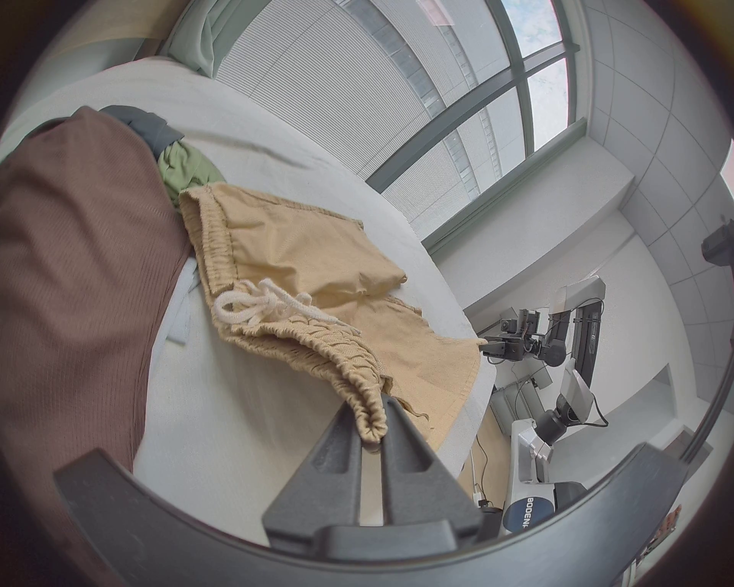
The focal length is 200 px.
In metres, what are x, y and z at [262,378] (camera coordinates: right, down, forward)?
(-0.096, 0.078, 0.161)

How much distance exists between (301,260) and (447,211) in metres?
2.084

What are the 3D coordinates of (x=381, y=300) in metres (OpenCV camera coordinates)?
(0.029, 0.012, 0.400)

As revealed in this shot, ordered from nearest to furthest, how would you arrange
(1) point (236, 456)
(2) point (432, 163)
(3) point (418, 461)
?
1. (3) point (418, 461)
2. (1) point (236, 456)
3. (2) point (432, 163)

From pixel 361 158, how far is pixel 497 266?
1650mm

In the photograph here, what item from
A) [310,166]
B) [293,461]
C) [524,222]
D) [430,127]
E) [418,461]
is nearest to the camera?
[418,461]

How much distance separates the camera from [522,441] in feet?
1.068

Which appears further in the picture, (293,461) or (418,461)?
(293,461)

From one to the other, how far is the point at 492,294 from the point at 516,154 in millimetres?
1509

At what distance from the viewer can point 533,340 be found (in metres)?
0.380

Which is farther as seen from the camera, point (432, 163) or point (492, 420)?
point (492, 420)

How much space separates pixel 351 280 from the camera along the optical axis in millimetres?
300

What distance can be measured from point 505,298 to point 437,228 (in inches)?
50.41

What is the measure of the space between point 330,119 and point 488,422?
296.5cm

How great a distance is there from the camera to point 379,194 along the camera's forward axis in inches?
52.97

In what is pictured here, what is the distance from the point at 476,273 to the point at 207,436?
2.260 metres

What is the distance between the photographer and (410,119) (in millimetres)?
1083

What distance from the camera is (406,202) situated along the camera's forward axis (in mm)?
1652

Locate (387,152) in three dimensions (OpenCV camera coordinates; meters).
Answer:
(0.155, -1.054, 1.272)

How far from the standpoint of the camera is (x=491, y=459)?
131.2 centimetres

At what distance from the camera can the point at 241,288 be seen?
0.510ft

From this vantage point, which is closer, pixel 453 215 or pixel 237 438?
pixel 237 438

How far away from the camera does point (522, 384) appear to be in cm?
180.6
